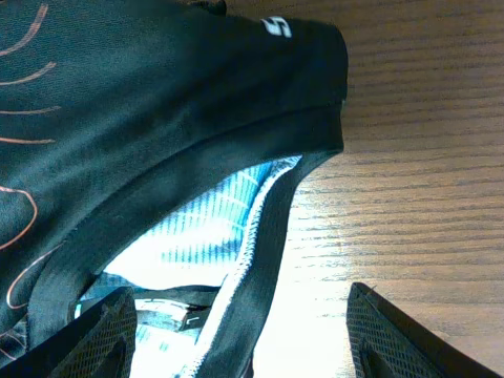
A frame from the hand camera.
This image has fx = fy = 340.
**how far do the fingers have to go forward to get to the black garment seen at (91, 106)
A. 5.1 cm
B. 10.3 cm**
A. 5.1 cm

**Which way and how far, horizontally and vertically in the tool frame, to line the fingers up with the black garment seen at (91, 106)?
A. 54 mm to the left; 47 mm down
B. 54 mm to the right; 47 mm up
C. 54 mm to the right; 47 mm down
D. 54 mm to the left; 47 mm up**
D. 54 mm to the left; 47 mm up

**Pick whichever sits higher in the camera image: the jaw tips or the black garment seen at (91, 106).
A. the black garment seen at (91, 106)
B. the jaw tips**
A. the black garment seen at (91, 106)

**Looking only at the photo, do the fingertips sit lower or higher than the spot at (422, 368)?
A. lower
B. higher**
B. higher

